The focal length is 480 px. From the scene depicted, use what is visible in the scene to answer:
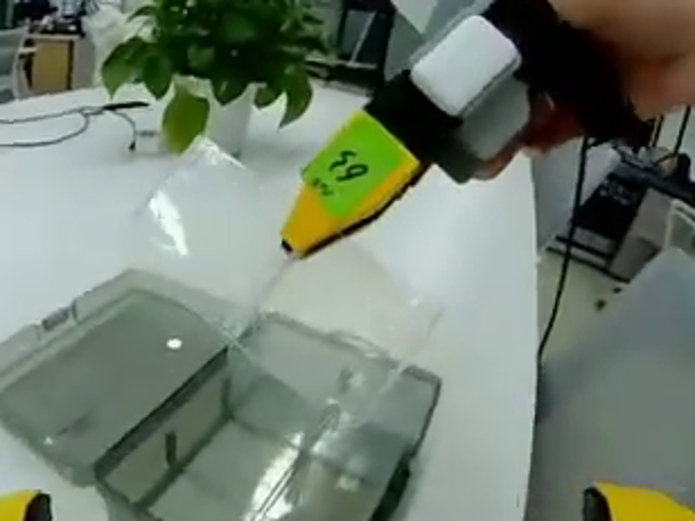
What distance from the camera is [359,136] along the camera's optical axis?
142mm

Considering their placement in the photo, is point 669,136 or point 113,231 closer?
point 113,231

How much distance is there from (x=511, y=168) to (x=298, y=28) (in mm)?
749

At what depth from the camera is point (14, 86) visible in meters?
2.287

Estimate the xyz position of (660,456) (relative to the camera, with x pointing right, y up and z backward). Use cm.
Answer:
(18.1, -10.7, -21.2)

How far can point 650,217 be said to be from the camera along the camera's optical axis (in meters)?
2.476

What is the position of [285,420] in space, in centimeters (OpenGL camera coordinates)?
(-3.6, -9.6, -27.2)

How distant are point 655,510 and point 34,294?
0.398m

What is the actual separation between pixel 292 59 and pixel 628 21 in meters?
0.555

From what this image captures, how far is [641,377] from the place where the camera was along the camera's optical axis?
272 mm

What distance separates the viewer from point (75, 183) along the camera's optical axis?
20.68 inches

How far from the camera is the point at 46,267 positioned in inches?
13.93

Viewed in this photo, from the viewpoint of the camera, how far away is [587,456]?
266 mm

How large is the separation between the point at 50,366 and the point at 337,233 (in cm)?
19.6

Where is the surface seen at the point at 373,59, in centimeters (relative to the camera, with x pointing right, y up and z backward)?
(13.1, 93.4, -207.6)

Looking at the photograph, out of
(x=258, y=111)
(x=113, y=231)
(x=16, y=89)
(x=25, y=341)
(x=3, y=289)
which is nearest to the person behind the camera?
(x=25, y=341)

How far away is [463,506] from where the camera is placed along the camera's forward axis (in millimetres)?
238

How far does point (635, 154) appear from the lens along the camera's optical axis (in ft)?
8.834

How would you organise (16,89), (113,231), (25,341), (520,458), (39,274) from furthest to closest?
(16,89) → (113,231) → (39,274) → (520,458) → (25,341)

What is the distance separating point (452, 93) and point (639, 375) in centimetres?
25.3

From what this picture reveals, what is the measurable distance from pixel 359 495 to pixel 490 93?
0.205 metres

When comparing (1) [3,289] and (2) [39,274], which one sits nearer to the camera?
(1) [3,289]
